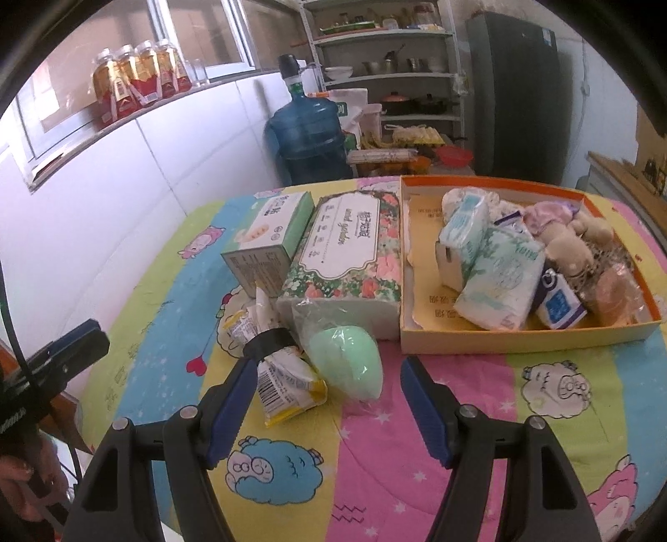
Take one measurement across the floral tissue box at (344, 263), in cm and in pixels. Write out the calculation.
Actual size ≈ 8.0 cm
Edge pixels: (292, 261), (400, 266)
Size in the image = √((400 − 292)² + (266 − 261)²) = 108 px
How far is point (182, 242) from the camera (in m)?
0.40
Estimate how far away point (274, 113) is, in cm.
79.4
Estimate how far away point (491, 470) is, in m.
0.04
